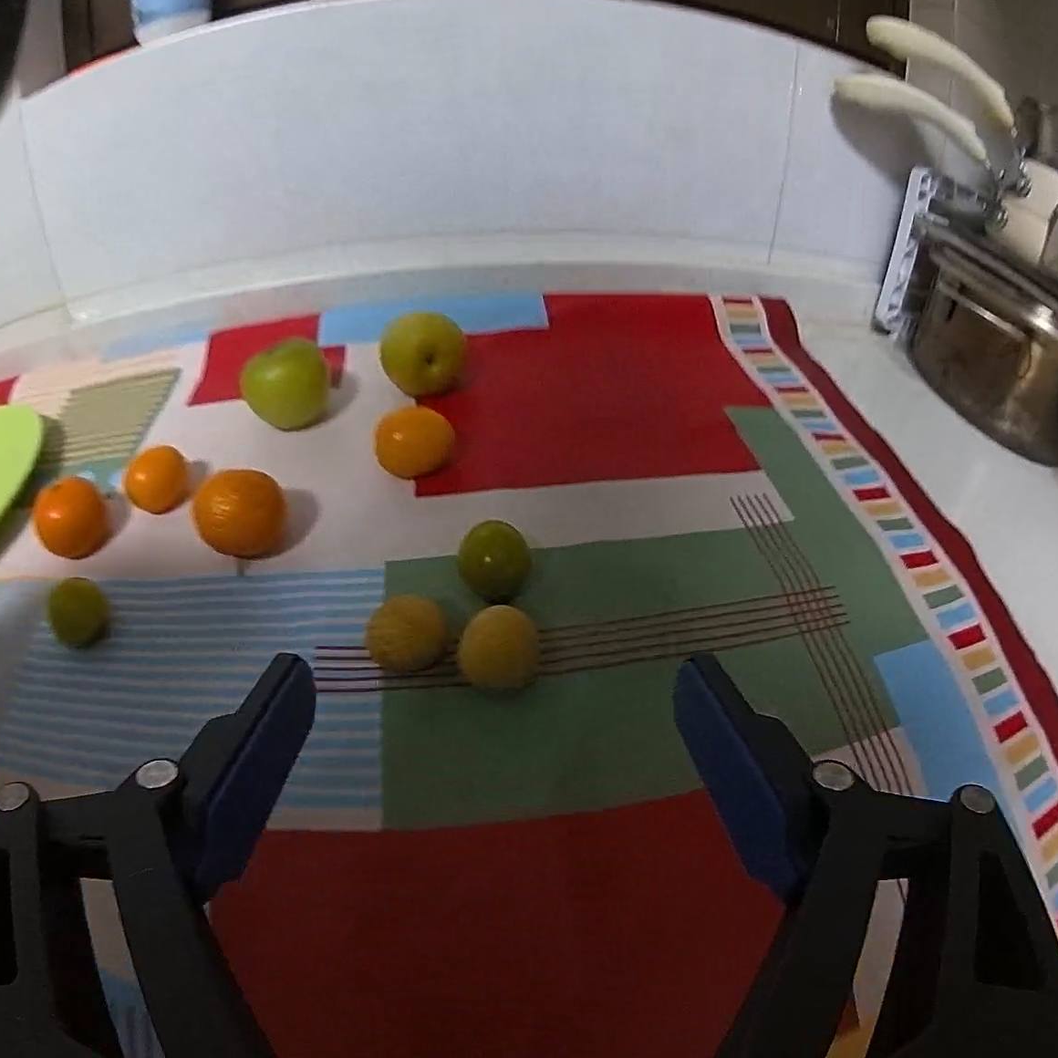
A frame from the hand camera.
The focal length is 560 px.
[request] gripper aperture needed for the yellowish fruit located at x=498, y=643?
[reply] Side to side, the width of the yellowish fruit located at x=498, y=643 is about 2.6 cm.
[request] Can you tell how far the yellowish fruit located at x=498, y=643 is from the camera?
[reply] The yellowish fruit located at x=498, y=643 lies at roughly 17.3 cm from the camera.
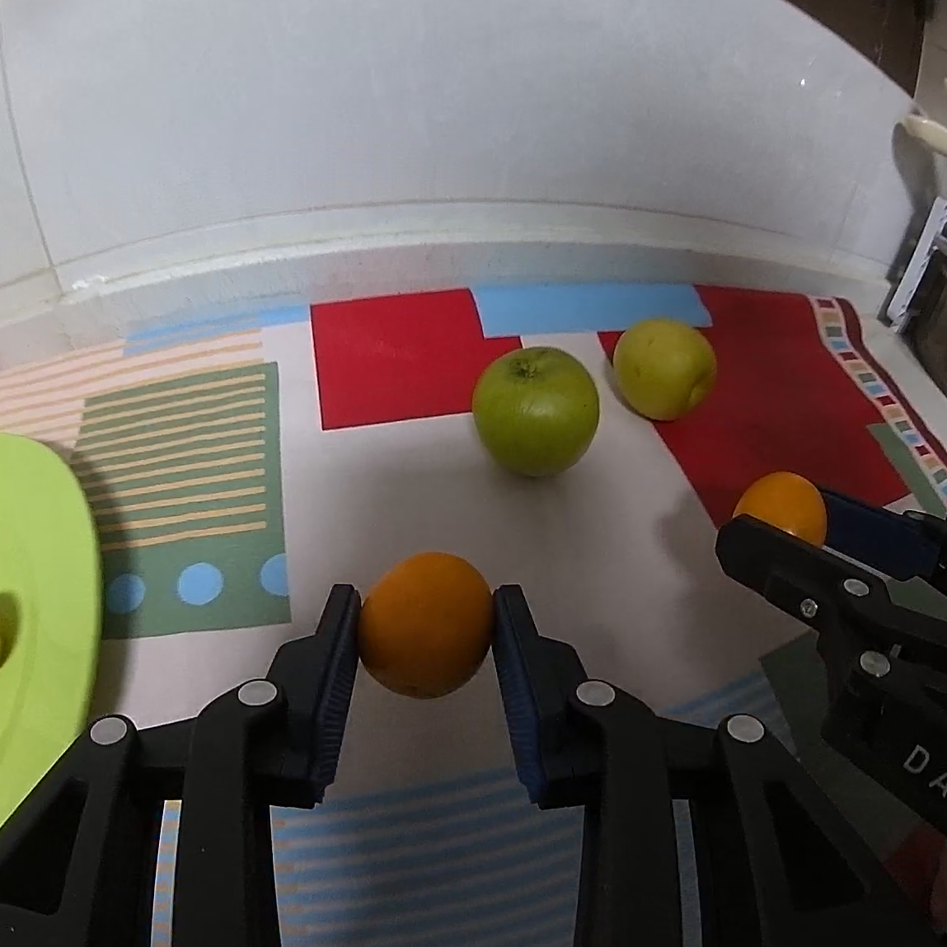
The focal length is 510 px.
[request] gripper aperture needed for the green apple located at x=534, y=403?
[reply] Side to side, the width of the green apple located at x=534, y=403 is about 4.7 cm.
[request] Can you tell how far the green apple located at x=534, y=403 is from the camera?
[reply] The green apple located at x=534, y=403 lies at roughly 17.4 cm from the camera.
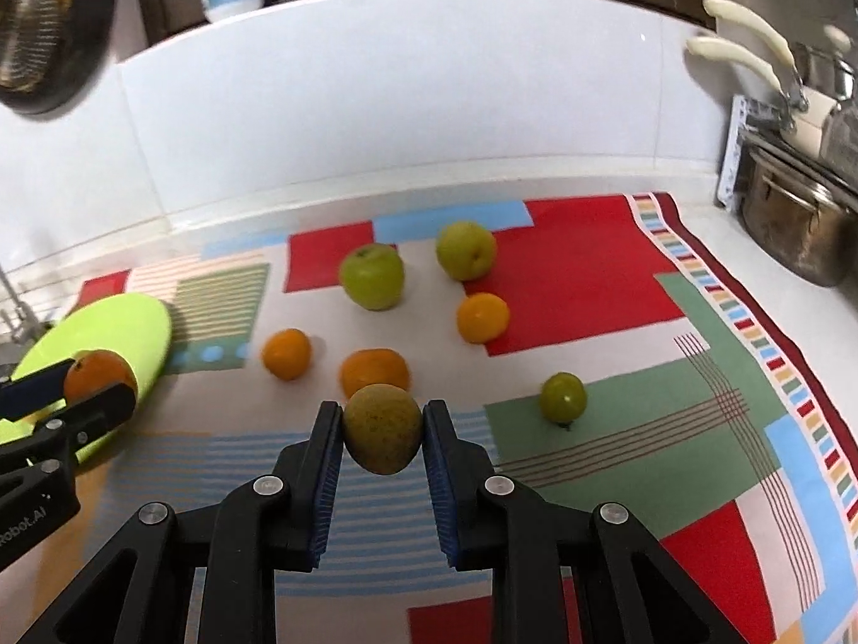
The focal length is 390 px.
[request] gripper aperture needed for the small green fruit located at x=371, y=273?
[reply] Side to side, the width of the small green fruit located at x=371, y=273 is about 4.9 cm.
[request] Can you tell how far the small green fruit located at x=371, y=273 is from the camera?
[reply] The small green fruit located at x=371, y=273 lies at roughly 27.7 cm from the camera.
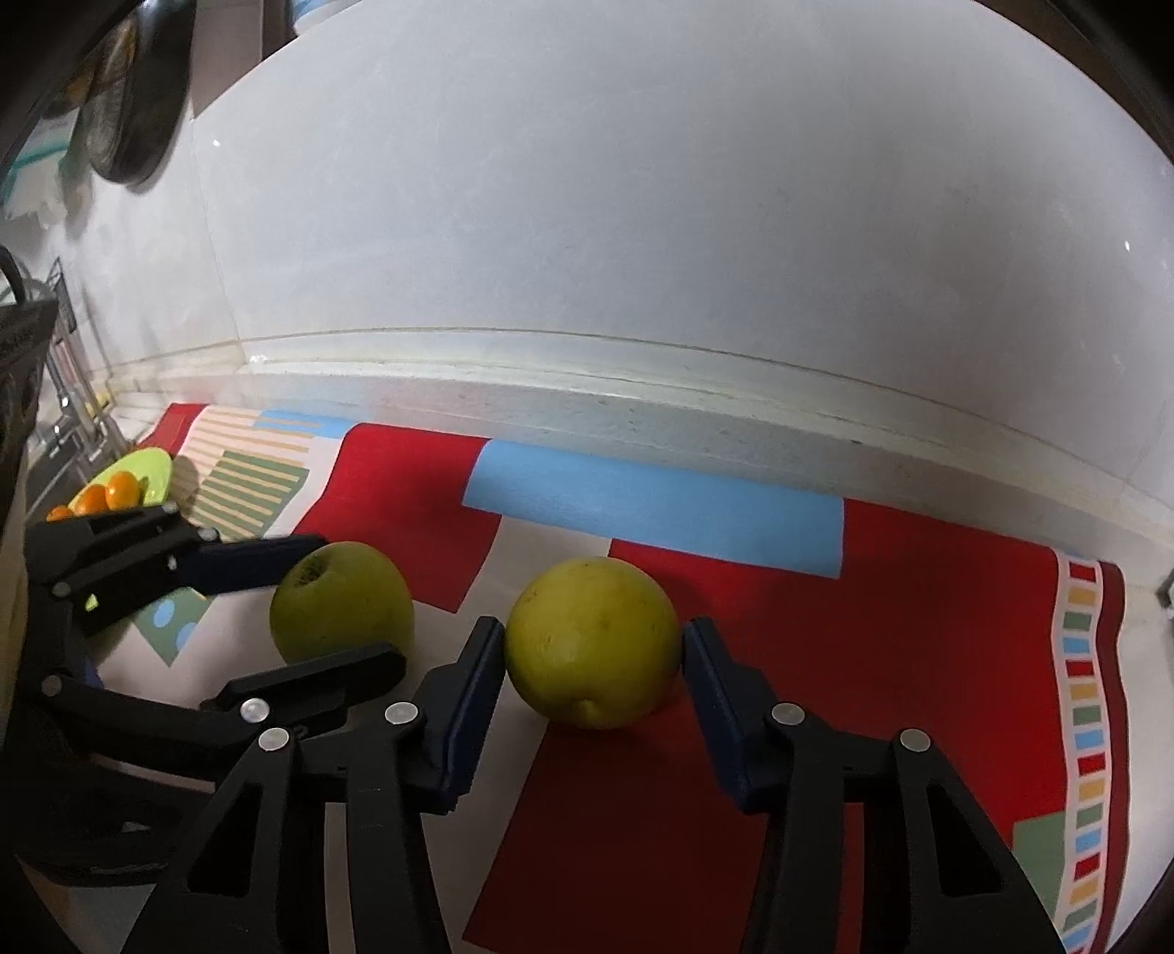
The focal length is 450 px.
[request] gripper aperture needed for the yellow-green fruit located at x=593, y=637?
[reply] Side to side, the width of the yellow-green fruit located at x=593, y=637 is about 4.5 cm.
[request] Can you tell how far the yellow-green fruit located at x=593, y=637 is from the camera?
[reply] The yellow-green fruit located at x=593, y=637 lies at roughly 10.1 cm from the camera.
